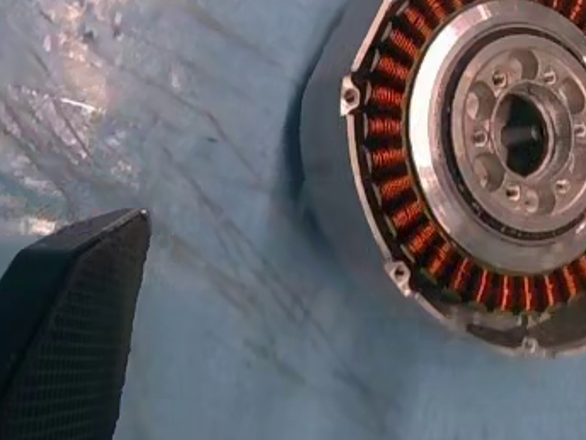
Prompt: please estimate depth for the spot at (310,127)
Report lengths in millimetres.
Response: 141 millimetres

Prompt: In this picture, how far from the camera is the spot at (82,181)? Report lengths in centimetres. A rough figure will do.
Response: 13 centimetres

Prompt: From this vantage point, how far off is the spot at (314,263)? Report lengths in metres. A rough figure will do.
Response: 0.16 metres

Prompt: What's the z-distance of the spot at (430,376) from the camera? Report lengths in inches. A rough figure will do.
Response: 7 inches

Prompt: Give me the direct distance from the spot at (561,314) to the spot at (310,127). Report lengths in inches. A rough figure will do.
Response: 3 inches

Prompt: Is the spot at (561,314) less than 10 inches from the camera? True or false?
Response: True

